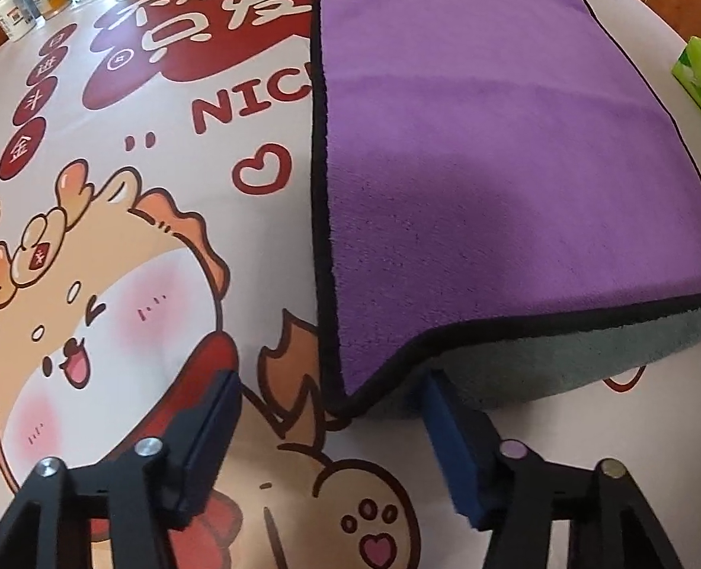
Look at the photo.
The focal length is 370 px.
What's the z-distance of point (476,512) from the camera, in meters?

Somewhere near 0.065 m.

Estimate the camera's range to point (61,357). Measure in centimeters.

I'd estimate 13.2 cm.

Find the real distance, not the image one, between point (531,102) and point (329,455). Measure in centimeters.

Close to 21.6 cm.

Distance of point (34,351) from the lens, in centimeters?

Roughly 13.2 cm.

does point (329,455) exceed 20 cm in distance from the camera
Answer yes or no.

No.

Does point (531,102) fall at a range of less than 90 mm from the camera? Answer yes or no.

No.

